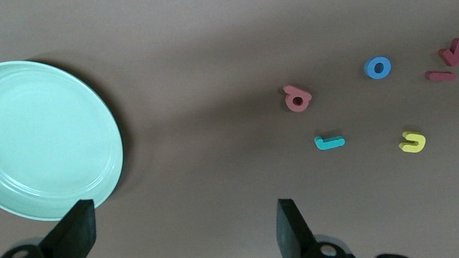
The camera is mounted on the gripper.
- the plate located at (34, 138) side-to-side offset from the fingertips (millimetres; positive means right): -193
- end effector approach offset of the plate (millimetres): 197
